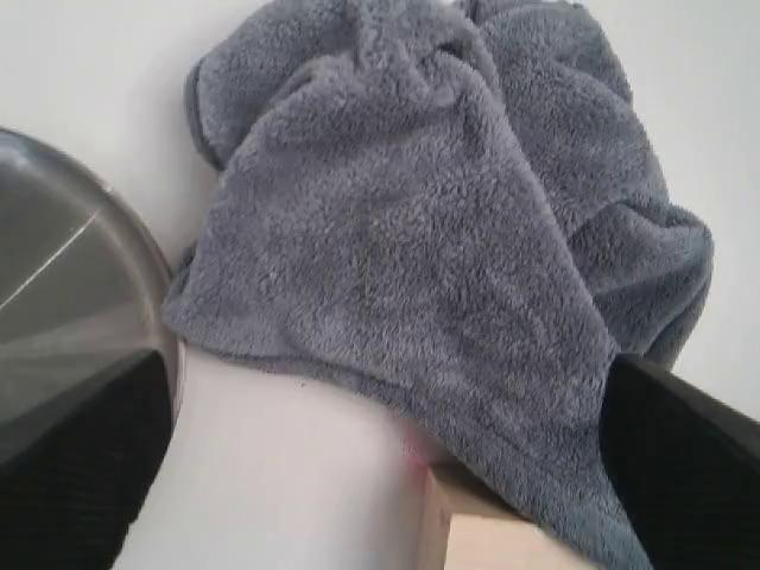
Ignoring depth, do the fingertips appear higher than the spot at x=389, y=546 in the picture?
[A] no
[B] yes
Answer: [B]
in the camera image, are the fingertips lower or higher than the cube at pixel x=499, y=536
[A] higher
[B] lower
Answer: [A]
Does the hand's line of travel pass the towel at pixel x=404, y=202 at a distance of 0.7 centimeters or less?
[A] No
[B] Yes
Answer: [A]
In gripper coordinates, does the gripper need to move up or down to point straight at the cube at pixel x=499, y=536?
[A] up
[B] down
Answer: [B]
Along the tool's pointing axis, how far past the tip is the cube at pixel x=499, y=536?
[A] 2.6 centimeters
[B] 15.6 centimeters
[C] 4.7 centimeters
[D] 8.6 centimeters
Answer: [D]
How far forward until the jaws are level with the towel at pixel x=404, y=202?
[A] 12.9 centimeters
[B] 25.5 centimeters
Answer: [A]
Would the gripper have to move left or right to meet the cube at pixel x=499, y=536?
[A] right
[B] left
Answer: [A]
